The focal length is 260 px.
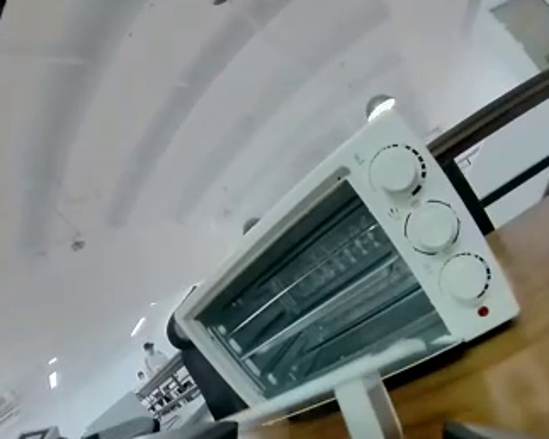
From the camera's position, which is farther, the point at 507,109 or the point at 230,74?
the point at 230,74

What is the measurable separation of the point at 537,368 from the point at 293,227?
28.8 centimetres

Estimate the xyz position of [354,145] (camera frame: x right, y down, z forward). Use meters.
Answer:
(0.074, -0.074, 0.245)

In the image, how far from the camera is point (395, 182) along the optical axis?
0.22 metres

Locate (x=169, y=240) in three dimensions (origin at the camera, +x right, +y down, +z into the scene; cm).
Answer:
(-211.8, 35.7, 522.5)

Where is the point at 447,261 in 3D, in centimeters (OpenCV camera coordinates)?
(16.3, 3.2, 20.6)

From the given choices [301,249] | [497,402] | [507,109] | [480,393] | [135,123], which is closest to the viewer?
[497,402]

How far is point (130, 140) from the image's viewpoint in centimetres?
342.7

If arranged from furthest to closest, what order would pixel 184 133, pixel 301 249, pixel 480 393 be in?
1. pixel 184 133
2. pixel 301 249
3. pixel 480 393

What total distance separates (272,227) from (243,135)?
4529mm

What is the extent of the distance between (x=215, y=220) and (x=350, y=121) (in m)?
3.56

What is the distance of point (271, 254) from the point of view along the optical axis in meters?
0.34

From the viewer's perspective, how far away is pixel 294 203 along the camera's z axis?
28.1cm

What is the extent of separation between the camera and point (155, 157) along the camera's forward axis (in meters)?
3.95

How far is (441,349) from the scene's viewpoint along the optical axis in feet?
0.71

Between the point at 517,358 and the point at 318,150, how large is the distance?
5766 mm

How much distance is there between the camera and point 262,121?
4.49 m

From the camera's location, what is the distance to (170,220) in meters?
5.21

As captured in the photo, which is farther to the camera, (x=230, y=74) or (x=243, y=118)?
(x=243, y=118)

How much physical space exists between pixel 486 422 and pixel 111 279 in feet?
17.60

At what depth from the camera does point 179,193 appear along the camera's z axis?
483.9cm

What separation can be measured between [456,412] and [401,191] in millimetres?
213
